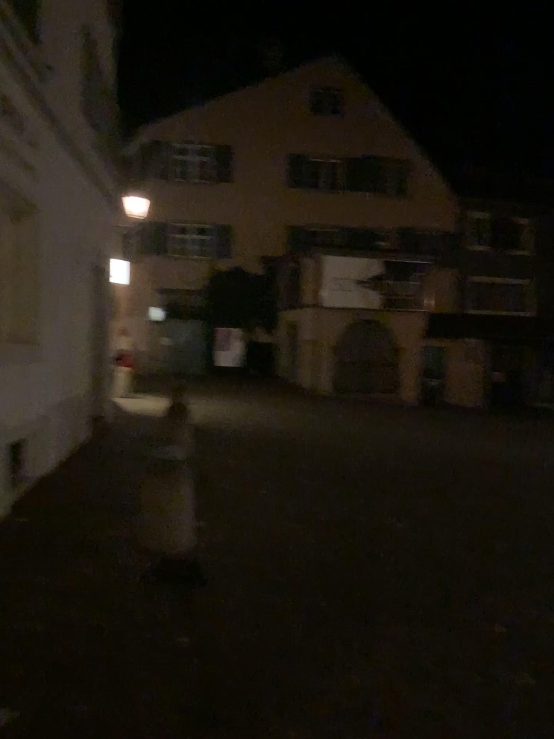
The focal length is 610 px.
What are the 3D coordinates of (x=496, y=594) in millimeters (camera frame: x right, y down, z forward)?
(1455, 1539, 4055)

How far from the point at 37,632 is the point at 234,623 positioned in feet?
3.29

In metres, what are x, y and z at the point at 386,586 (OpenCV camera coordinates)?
(0.73, 1.48, 4.05)

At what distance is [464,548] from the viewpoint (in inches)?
190

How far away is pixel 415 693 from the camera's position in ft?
9.40

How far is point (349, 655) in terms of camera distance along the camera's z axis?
314 centimetres

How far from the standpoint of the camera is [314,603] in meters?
3.70

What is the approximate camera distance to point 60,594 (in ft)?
11.5

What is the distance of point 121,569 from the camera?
3945 mm

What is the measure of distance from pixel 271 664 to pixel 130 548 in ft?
5.47

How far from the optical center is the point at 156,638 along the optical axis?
3113 mm

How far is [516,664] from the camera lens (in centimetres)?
321

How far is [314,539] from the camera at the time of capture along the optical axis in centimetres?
475

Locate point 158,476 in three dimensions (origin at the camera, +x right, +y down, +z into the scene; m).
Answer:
(-0.84, 0.82, 4.39)
